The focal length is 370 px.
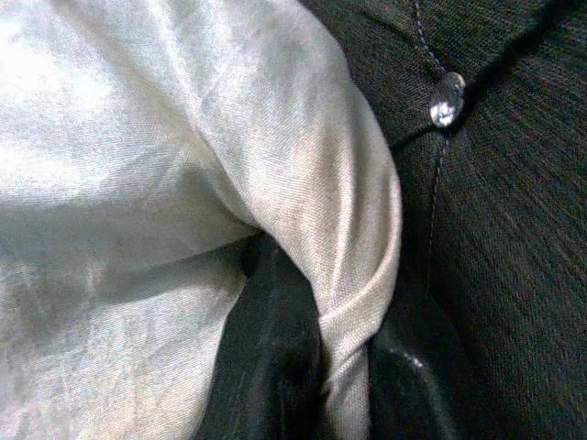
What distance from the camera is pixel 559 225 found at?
0.253 ft

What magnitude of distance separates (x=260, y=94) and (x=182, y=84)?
0.050 feet

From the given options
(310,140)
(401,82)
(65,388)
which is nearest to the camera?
(310,140)

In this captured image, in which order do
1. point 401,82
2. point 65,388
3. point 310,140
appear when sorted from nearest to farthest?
point 310,140
point 65,388
point 401,82

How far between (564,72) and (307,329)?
2.80 inches

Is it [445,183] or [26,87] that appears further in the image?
[445,183]

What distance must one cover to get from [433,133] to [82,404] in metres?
0.109

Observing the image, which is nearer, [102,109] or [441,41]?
[102,109]

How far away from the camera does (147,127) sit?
67 millimetres

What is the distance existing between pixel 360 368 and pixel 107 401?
0.056 m

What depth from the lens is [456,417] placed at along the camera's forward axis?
0.053 m

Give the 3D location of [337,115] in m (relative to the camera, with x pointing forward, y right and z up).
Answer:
(0.063, 0.008, 0.017)

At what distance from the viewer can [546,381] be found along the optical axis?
81 millimetres

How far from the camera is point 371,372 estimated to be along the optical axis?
6.2 centimetres

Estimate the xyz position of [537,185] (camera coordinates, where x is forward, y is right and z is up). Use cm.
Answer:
(8.1, 5.3, 0.7)

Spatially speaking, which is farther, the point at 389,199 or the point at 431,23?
the point at 431,23

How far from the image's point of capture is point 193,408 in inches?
3.02

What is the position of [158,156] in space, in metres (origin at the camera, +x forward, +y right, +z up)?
(0.067, -0.024, 0.011)

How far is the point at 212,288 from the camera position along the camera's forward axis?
87 millimetres

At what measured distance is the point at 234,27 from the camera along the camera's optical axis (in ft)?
0.215

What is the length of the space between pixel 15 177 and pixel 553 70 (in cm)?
10.7

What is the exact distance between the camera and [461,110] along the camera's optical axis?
0.321 ft

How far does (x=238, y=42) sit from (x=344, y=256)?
4.1 centimetres
